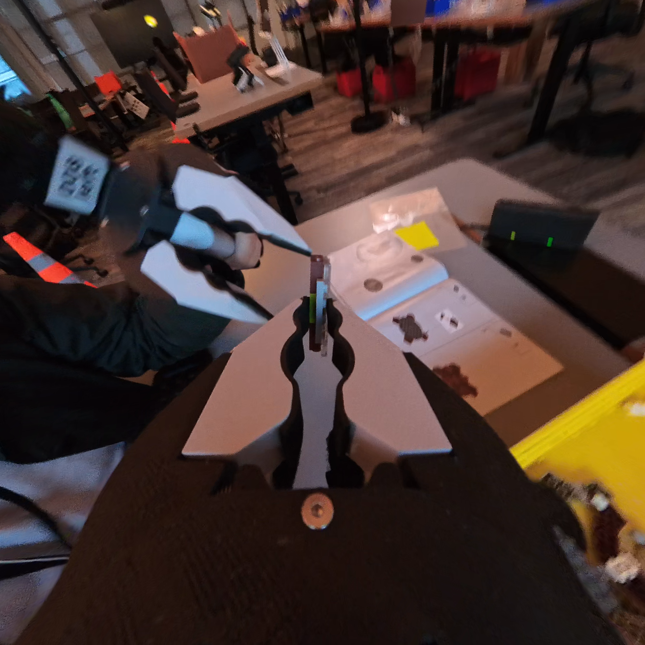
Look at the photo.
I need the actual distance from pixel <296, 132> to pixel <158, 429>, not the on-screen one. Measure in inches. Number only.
159.6
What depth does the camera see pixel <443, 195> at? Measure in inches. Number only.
23.3
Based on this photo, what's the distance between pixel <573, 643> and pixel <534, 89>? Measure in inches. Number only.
139.6
